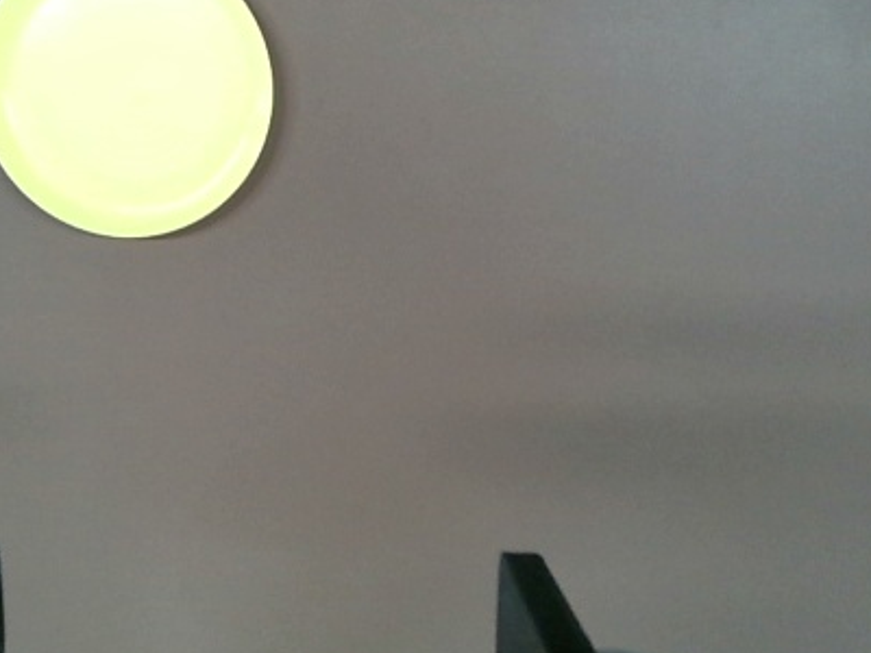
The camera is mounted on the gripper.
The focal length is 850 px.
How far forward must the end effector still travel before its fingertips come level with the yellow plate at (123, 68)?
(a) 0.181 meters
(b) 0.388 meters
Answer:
b
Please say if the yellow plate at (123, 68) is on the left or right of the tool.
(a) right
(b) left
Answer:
b
